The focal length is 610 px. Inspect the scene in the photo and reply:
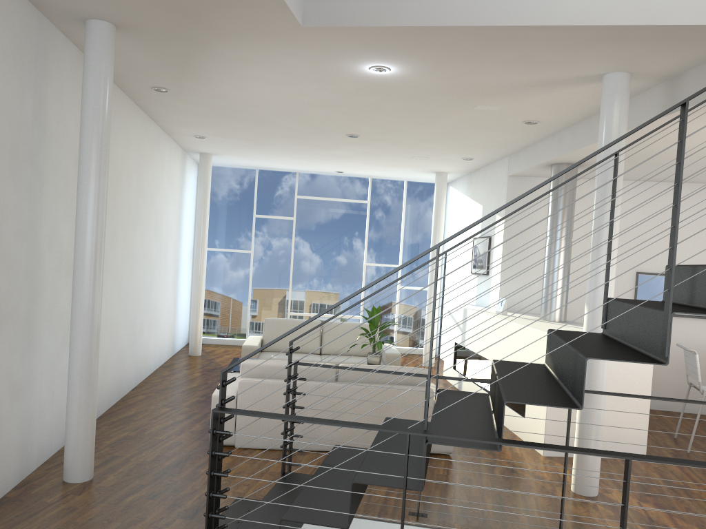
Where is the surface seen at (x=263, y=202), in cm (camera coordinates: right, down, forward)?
(-122, -107, 832)

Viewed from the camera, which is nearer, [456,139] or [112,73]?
[112,73]

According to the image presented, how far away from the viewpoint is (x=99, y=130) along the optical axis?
10.4 ft

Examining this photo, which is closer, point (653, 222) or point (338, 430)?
point (338, 430)

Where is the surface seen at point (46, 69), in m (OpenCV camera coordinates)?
(-1.60, -1.10, 3.19)

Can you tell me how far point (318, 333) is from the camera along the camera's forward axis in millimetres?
6680

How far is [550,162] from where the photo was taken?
5.23m

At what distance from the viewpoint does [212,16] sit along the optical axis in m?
2.98

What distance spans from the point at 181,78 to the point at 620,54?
271 centimetres

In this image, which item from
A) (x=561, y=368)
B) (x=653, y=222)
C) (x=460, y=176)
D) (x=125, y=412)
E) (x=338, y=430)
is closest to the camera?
(x=561, y=368)

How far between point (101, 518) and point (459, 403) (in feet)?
5.64

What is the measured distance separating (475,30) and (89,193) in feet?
6.89

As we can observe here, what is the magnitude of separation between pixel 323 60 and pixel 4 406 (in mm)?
2482

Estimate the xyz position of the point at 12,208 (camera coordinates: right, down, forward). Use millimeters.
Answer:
(-1614, -342, 2899)

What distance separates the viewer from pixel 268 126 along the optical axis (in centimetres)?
546

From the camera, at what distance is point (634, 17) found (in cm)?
276

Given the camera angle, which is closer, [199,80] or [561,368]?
[561,368]

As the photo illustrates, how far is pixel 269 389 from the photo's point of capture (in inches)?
155

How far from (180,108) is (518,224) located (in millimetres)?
3376

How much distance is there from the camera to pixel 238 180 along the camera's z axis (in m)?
8.27

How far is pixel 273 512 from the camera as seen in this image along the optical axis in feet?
8.54

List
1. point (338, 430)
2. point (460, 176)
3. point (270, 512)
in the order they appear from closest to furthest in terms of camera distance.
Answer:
point (270, 512)
point (338, 430)
point (460, 176)

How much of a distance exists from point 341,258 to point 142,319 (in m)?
3.44
